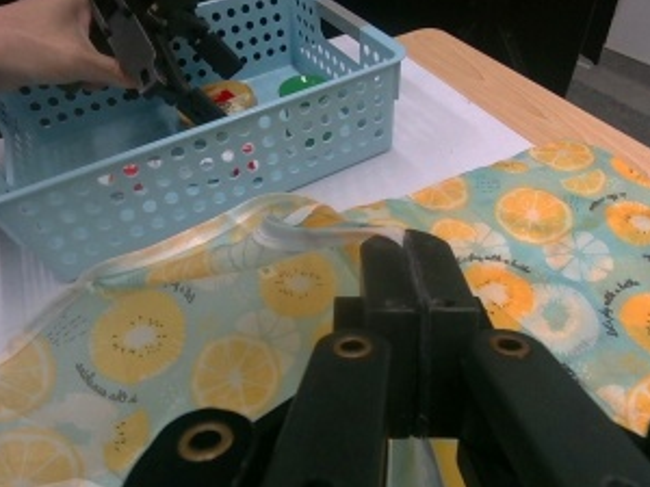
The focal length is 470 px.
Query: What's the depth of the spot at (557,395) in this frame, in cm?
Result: 6.0 centimeters from the camera.
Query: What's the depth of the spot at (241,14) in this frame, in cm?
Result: 46.2 centimeters from the camera.
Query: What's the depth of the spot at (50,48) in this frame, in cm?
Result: 34.1 centimeters from the camera.
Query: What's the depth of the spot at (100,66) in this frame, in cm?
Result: 35.1 centimeters from the camera.
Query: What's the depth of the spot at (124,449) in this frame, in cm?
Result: 24.4 centimeters from the camera.
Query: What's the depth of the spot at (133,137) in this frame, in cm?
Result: 44.8 centimeters from the camera.
